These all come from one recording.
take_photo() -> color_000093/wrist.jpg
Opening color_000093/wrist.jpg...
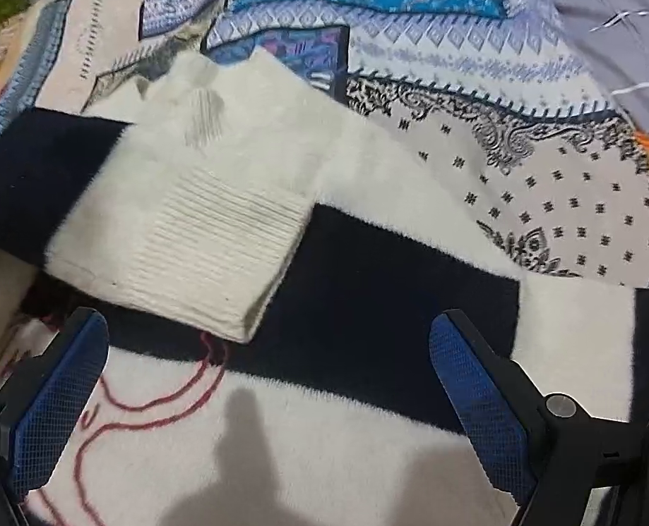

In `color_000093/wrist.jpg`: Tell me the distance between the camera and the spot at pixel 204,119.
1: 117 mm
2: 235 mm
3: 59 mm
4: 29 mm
2

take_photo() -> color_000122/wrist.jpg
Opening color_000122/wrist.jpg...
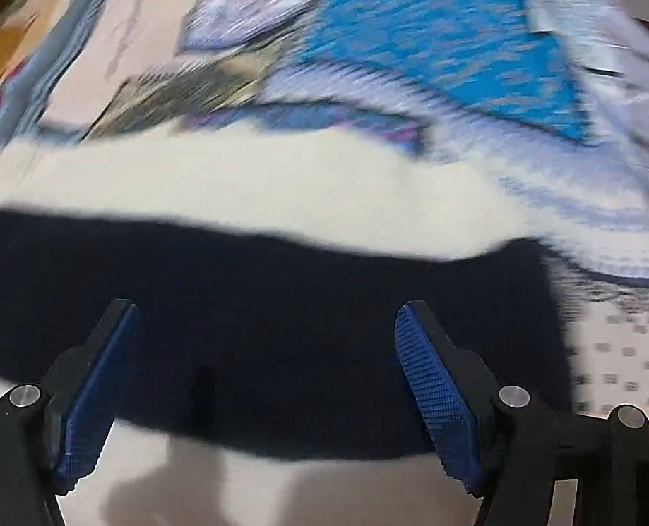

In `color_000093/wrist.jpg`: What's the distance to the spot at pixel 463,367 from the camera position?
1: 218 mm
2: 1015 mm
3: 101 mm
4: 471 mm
3

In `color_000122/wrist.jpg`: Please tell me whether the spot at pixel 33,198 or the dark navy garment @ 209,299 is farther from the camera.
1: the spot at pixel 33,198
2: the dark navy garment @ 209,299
1

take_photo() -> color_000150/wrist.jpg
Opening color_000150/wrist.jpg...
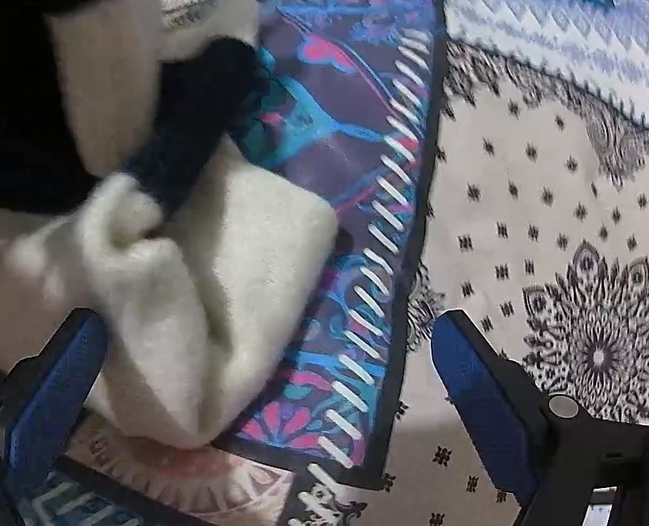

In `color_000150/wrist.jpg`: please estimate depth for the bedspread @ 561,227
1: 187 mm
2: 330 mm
1

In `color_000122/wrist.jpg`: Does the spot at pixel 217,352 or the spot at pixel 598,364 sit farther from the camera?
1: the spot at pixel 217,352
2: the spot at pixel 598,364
2

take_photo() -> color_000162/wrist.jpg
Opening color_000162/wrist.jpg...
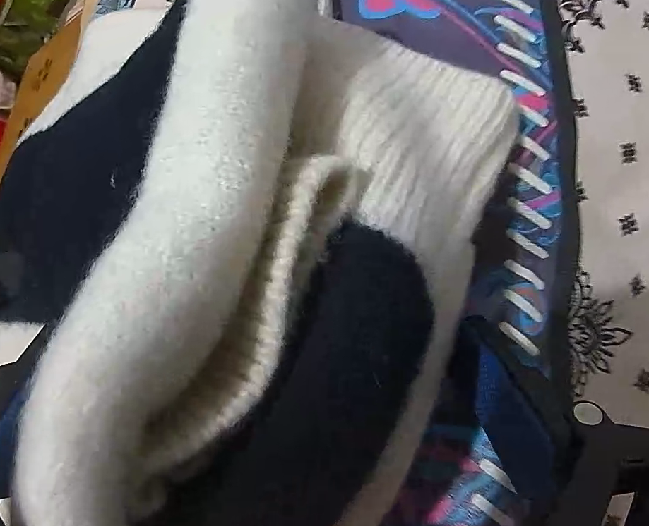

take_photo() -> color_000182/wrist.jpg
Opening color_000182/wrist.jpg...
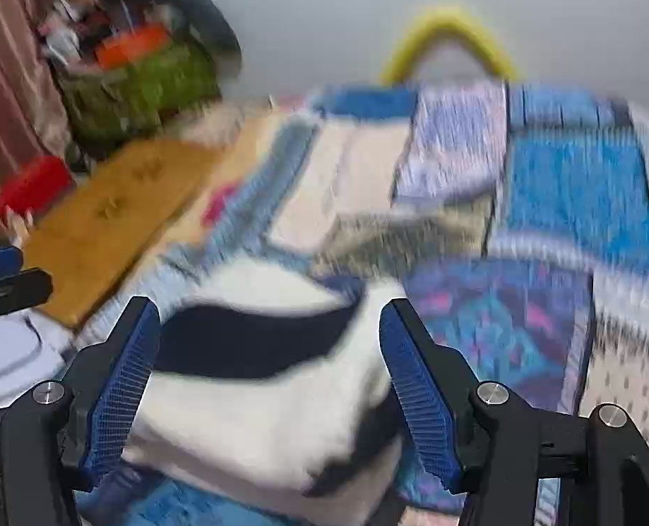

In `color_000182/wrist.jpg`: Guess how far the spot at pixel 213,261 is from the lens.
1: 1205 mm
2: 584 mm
2

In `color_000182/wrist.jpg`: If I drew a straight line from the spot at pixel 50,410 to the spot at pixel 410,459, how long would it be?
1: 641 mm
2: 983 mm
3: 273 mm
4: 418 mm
3

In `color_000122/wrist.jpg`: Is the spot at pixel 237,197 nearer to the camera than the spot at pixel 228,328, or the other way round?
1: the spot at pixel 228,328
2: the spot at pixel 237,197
1

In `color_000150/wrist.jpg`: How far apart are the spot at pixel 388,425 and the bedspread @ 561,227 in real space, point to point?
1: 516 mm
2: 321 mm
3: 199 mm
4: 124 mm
4

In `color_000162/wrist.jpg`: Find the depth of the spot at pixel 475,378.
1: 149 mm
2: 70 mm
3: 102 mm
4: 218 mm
3

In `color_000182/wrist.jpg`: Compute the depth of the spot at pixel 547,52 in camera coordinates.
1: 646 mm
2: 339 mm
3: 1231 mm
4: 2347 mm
3

